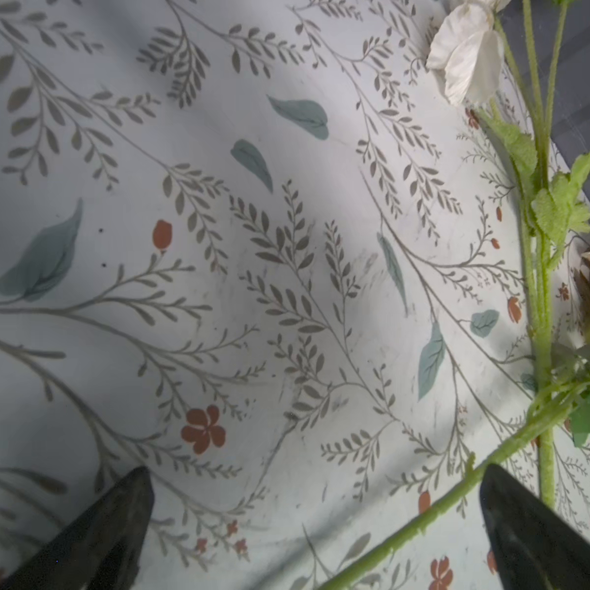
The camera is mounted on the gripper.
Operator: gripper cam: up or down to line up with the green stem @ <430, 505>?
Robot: Down
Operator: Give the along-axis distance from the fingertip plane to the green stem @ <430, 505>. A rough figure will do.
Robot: About 33 millimeters
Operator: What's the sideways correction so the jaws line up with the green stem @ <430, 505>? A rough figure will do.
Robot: Right: 54 millimeters
